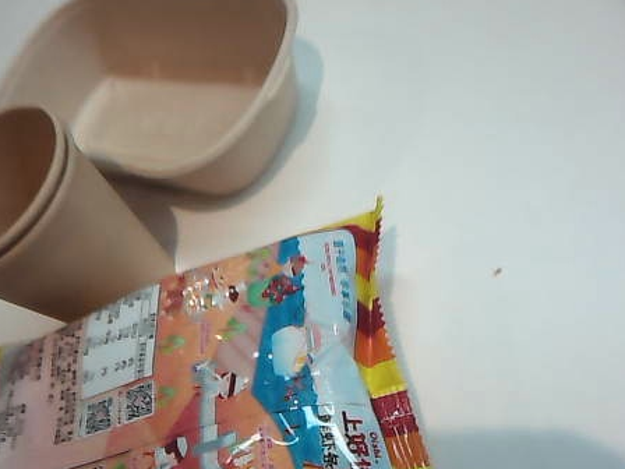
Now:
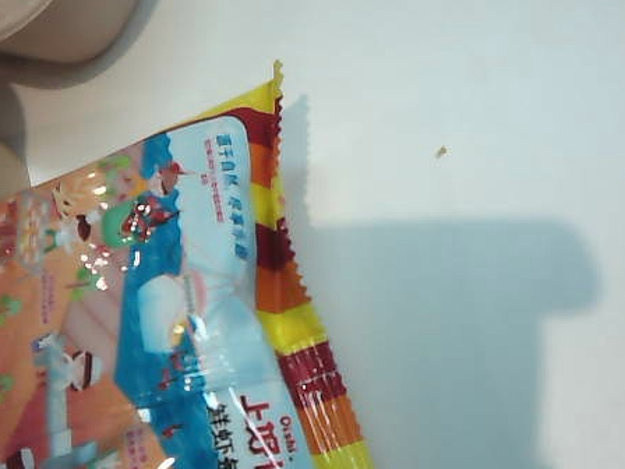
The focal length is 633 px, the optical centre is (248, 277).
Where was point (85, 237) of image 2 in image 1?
[234, 300]
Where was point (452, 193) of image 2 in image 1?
[507, 301]
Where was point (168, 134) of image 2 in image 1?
[298, 238]
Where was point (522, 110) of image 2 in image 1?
[561, 246]
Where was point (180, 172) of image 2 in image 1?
[305, 262]
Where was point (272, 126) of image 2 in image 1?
[373, 238]
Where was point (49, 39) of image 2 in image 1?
[213, 175]
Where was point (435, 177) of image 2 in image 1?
[494, 290]
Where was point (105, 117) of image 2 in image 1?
[240, 234]
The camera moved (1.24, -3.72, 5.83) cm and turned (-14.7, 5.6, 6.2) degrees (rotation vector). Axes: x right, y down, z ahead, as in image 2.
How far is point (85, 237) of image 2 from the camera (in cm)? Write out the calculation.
Same point in image 1: (234, 300)
Lens distortion: small
Corrected for the turn = (234, 300) rotated by (14.7, -5.6, -6.2) degrees = (164, 140)
Shift in y = 140 − 237 = -97 px
Pixels from centre = 140 − 277 = -137 px
Depth = (focal length × move down − pixels from centre × move ahead) / shift = (633 × (-3.72) − (-137) × 5.83) / (-97) = (-2354.76 − (-798.71)) / (-97) = -1556.05 / (-97) = 16.0 cm
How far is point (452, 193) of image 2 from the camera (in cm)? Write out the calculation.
Same point in image 1: (507, 301)
Lens distortion: small
Corrected for the turn = (507, 301) rotated by (14.7, -5.6, -6.2) degrees = (436, 114)
Shift in y = 114 − 193 = -79 px
Pixels from centre = 114 − 277 = -163 px
Depth = (focal length × move down − pixels from centre × move ahead) / shift = (633 × (-3.72) − (-163) × 5.83) / (-79) = (-2354.76 − (-950.29)) / (-79) = -1404.47 / (-79) = 17.8 cm
